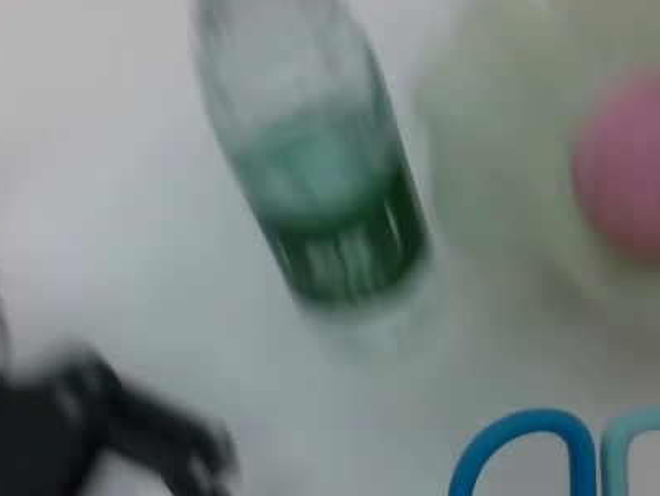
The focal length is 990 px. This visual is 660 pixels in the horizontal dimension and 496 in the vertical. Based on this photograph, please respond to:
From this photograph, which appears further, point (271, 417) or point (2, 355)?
point (2, 355)

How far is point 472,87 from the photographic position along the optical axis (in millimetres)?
403

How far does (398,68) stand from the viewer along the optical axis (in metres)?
0.474

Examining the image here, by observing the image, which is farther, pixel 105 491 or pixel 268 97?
pixel 105 491

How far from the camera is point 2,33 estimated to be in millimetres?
580

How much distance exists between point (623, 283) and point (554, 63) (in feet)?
0.372

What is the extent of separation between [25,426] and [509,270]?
0.653 feet

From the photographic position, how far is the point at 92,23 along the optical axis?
56.3cm

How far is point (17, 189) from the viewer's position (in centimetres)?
49.6

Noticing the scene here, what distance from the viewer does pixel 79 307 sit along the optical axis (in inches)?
17.20

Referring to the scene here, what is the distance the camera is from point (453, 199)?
1.364ft

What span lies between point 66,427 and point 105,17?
0.355 m

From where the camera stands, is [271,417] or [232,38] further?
[271,417]

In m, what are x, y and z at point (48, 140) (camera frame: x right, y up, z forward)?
(-0.142, 0.054, 0.513)

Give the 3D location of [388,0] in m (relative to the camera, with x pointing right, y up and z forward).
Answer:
(0.029, 0.123, 0.505)

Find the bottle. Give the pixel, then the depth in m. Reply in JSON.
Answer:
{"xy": [320, 184], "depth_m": 0.320}

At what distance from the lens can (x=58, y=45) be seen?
1.836 feet

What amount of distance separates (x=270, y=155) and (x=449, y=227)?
11.6 cm
